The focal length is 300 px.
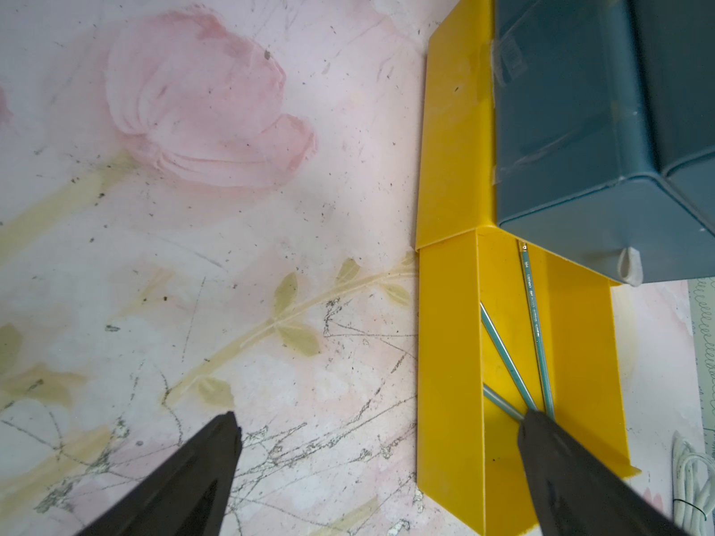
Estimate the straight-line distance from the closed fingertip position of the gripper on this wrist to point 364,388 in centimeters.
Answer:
11.1

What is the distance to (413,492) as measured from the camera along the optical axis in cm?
21.0

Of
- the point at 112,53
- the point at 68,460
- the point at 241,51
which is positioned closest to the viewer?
the point at 68,460

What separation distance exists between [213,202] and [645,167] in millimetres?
208

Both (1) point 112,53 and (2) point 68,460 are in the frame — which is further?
(1) point 112,53

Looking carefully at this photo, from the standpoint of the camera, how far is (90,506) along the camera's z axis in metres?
0.136

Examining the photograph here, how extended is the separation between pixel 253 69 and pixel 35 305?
6.50 inches

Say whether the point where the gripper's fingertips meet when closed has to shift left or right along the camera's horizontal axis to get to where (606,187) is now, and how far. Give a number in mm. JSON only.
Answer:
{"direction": "right", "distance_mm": 101}

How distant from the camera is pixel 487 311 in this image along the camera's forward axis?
26.4 cm

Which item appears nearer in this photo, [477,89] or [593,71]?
[593,71]

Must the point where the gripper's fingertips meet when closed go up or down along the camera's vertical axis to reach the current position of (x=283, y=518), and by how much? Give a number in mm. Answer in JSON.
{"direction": "down", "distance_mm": 78}

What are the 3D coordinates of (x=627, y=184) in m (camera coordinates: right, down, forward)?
(0.114, -0.033, 0.118)

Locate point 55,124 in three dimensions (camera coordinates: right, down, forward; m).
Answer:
(-0.140, -0.063, 0.150)

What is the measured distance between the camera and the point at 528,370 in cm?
28.1

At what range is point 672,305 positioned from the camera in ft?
1.733

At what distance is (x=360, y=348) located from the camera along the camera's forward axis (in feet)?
0.678

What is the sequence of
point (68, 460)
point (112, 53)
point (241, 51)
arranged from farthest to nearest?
point (241, 51) > point (112, 53) > point (68, 460)

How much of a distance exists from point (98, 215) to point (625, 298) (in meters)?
0.602

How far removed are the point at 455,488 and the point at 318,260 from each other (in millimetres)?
154

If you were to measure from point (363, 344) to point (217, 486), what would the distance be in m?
0.128

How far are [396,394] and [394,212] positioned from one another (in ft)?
0.419

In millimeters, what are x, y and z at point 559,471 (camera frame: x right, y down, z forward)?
(52, 49, 74)

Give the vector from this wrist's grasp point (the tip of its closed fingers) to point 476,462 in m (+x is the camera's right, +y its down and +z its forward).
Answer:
(0.060, 0.054, 0.071)

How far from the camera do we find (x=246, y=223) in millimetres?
184

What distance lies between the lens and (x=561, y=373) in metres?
0.283

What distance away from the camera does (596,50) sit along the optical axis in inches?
5.38

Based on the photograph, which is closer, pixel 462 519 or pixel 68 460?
pixel 68 460
